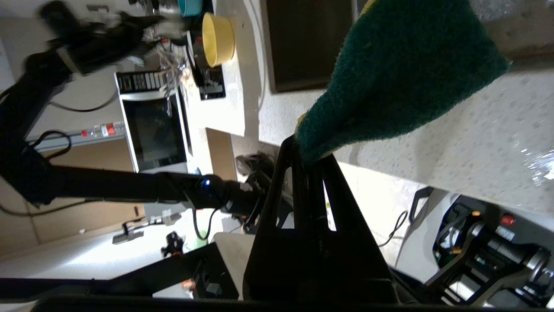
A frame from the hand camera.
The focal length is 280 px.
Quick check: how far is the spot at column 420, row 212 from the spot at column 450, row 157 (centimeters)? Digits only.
88.6

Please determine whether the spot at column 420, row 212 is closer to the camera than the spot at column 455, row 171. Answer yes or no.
no

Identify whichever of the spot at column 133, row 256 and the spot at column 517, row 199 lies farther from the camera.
spot at column 133, row 256

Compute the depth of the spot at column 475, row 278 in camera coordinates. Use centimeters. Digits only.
82.2

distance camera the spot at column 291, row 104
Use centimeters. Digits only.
47.6

